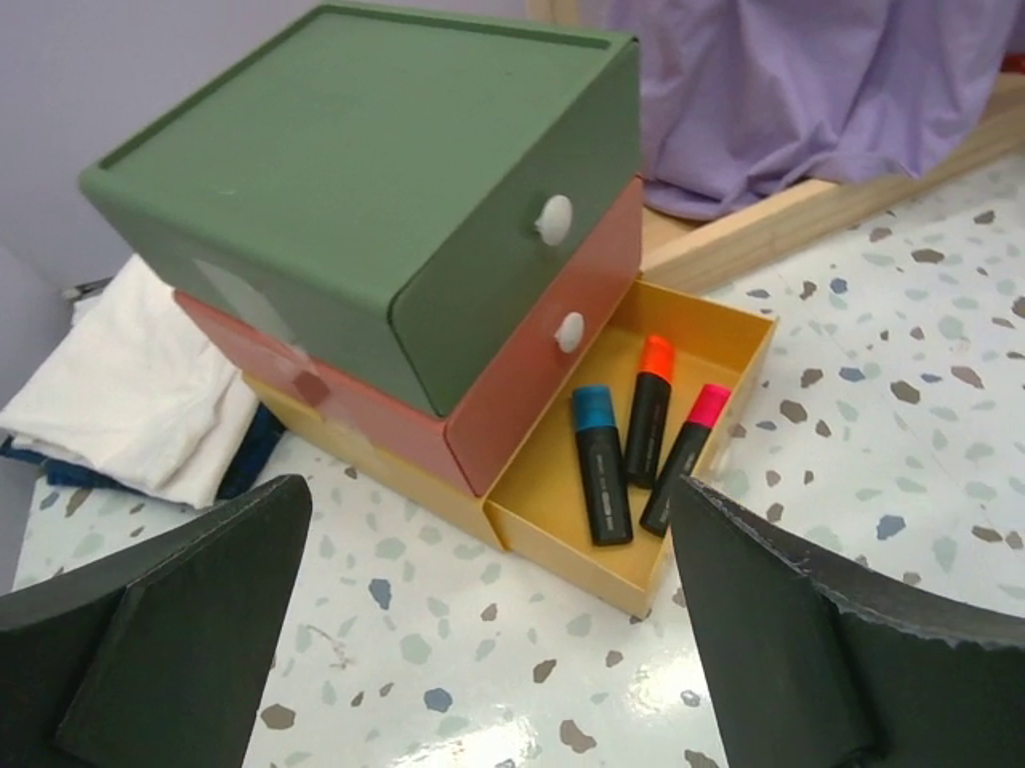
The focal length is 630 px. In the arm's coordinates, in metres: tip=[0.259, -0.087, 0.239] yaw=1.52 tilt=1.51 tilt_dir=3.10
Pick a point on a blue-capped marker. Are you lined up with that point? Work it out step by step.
Blue-capped marker: at (599, 455)
Where the gripper would land if lowered vertically: (587, 701)
Offset right in the image ≈ 0.019 m
Offset up in the image ≈ 0.133 m
Image right, in the arm's axes = (cos(yaw), sin(yaw)) = (cos(1.52), sin(1.52)) = (0.051, 0.999)
Image up, in the arm's axes = (-sin(yaw), cos(yaw)) = (-0.999, 0.051)
Move = offset right * image right + offset up * image up = 0.019 * (0.051, 0.999) + 0.133 * (-0.999, 0.051) = (-0.132, 0.026) m
Target = tip + move = (0.259, -0.087) + (-0.132, 0.026) = (0.127, -0.061) m
Length of the move = sqrt((-0.132)^2 + 0.026^2) = 0.135 m
Lined up (within 0.02 m)? 0.135 >= 0.02, so no
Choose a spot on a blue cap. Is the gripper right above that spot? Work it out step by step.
Blue cap: at (593, 400)
Where the gripper would land if lowered vertically: (587, 701)
Offset right in the image ≈ 0.018 m
Offset up in the image ≈ 0.172 m
Image right, in the arm's axes = (cos(yaw), sin(yaw)) = (cos(1.52), sin(1.52)) = (0.051, 0.999)
Image up, in the arm's axes = (-sin(yaw), cos(yaw)) = (-0.999, 0.051)
Move = offset right * image right + offset up * image up = 0.018 * (0.051, 0.999) + 0.172 * (-0.999, 0.051) = (-0.171, 0.027) m
Target = tip + move = (0.259, -0.087) + (-0.171, 0.027) = (0.088, -0.060) m
Length of the move = sqrt((-0.171)^2 + 0.027^2) = 0.173 m
Lined up (within 0.02 m)? 0.173 >= 0.02, so no
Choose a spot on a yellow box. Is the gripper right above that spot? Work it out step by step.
Yellow box: at (542, 468)
Where the gripper would land if lowered vertically: (587, 701)
Offset right in the image ≈ -0.019 m
Offset up in the image ≈ 0.138 m
Image right, in the arm's axes = (cos(yaw), sin(yaw)) = (cos(1.52), sin(1.52)) = (0.051, 0.999)
Image up, in the arm's axes = (-sin(yaw), cos(yaw)) = (-0.999, 0.051)
Move = offset right * image right + offset up * image up = -0.019 * (0.051, 0.999) + 0.138 * (-0.999, 0.051) = (-0.139, -0.012) m
Target = tip + move = (0.259, -0.087) + (-0.139, -0.012) = (0.120, -0.099) m
Length of the move = sqrt((-0.139)^2 + (-0.012)^2) = 0.140 m
Lined up (within 0.02 m)? 0.140 >= 0.02, so no
